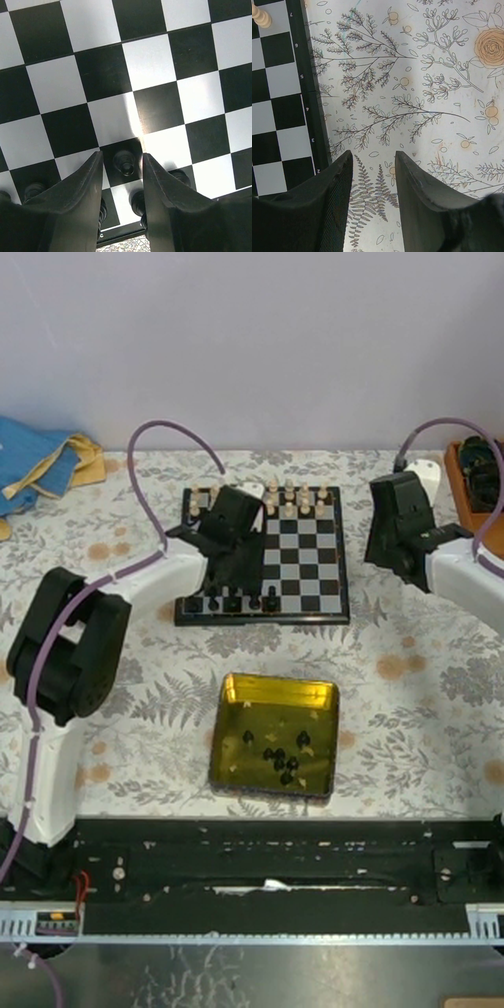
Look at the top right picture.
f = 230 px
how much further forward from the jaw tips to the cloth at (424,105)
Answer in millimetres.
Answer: approx. 88 millimetres
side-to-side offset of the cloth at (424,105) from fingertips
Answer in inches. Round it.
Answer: 2 inches right
